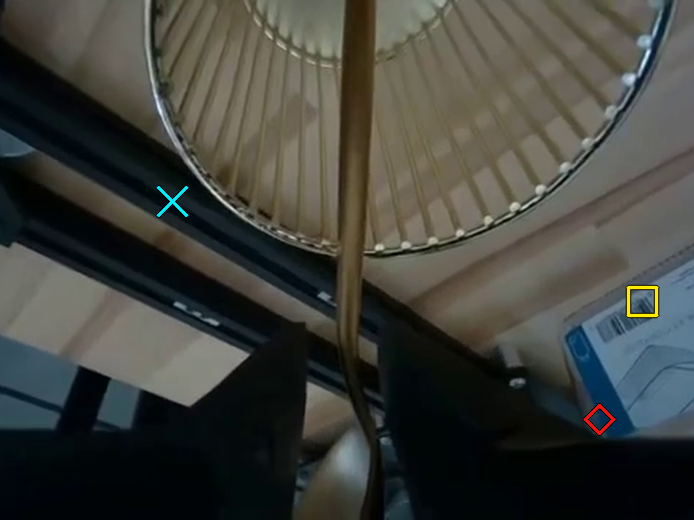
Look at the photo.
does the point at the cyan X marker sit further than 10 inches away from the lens No
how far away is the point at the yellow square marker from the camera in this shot Somewhere near 9.9 inches.
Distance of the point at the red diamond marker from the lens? Depth: 9.4 inches.
